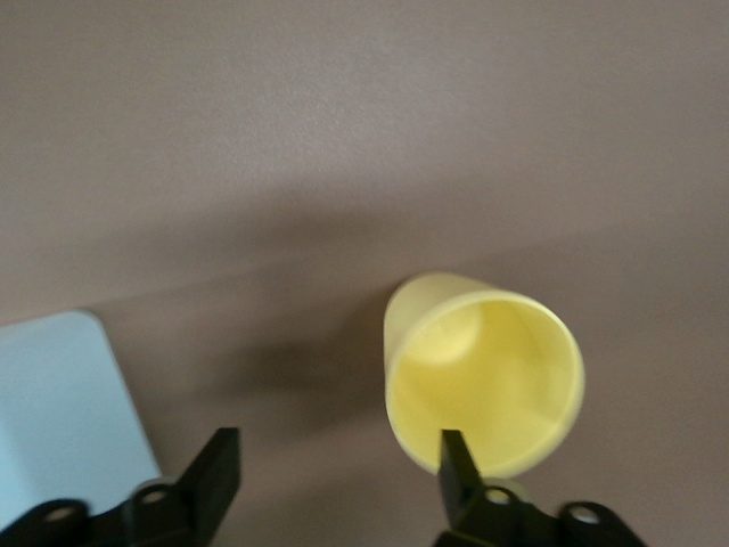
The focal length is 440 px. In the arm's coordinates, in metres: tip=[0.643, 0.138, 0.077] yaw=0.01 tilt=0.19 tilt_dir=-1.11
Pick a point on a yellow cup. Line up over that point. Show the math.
Yellow cup: at (482, 364)
Where the gripper would land: (335, 346)
Gap right in the picture ≈ 0.077 m
Gap up in the picture ≈ -0.004 m
Picture right, in the arm's axes = (cos(yaw), sin(yaw)) = (cos(0.01), sin(0.01)) = (1.000, 0.010)
Picture up, in the arm's axes = (-sin(yaw), cos(yaw)) = (-0.010, 1.000)
Move = gap right × picture right + gap up × picture up = 0.077 × (1.000, 0.010) + (-0.004) × (-0.010, 1.000) = (0.077, -0.003) m
New position = tip + move = (0.643, 0.138) + (0.077, -0.003) = (0.720, 0.135) m
Distance to move = √(0.077² + (-0.003)²) = 0.077 m
Lined up already (within 0.02 m)? 0.077 ≥ 0.02, so no
